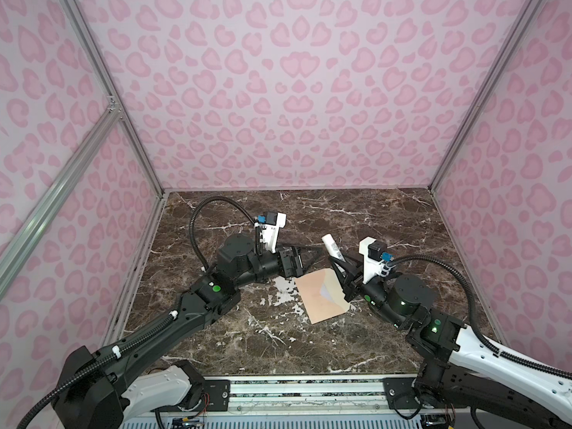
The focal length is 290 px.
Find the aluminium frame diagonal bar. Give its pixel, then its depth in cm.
(102, 128), 85.4 cm
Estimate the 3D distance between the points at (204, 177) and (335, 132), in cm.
57.1
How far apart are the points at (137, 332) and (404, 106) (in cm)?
101.3
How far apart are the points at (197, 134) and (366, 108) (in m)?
0.617
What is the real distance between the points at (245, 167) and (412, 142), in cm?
66.4
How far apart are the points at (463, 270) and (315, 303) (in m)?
0.528
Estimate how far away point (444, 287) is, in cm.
94.6
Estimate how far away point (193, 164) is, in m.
1.169
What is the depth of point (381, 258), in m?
0.564
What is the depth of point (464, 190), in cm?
108.9
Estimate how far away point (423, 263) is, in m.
1.007
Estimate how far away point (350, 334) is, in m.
0.847
